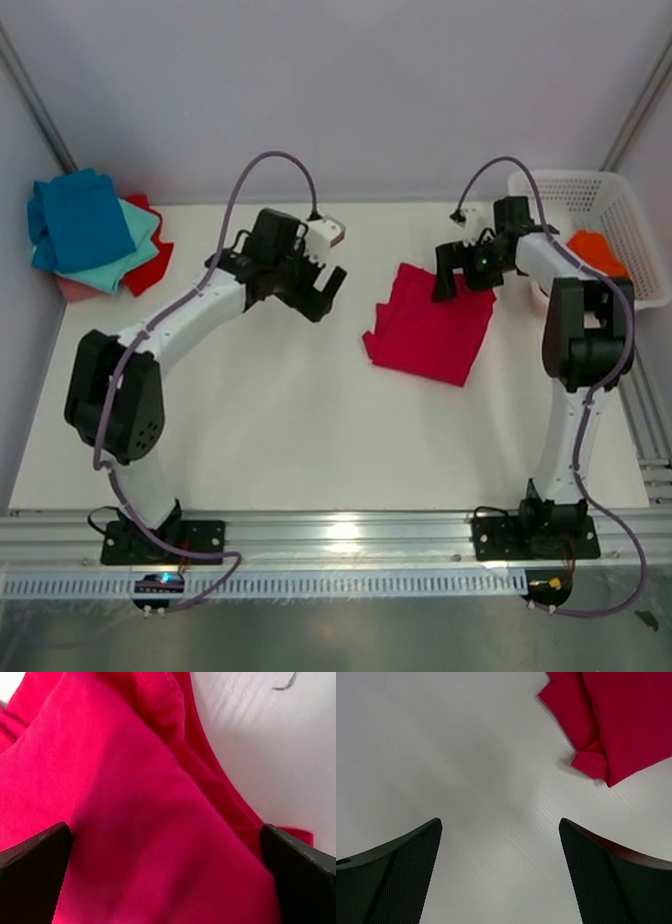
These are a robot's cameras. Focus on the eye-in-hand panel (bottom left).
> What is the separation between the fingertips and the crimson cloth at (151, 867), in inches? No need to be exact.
About 1 inch.
